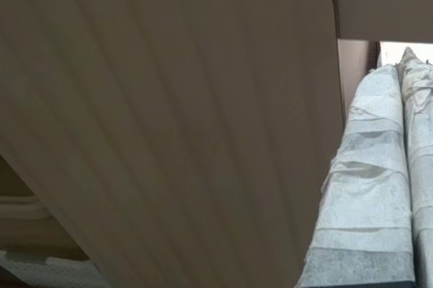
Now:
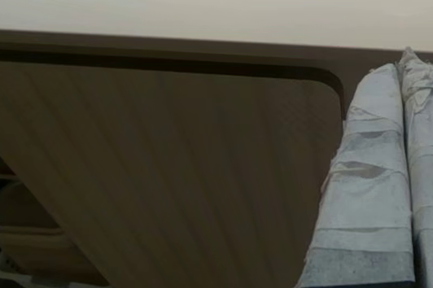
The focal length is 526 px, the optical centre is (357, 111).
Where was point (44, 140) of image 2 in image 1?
out of view
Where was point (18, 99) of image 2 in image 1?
out of view
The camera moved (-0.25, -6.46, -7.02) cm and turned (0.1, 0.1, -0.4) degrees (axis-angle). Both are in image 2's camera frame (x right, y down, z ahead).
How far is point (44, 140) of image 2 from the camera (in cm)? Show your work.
Match in image 1: out of view, so can't triangulate
Estimated depth ≈ 53.2 cm
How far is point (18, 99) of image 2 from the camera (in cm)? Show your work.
Match in image 1: out of view, so can't triangulate
Estimated depth ≈ 48.2 cm
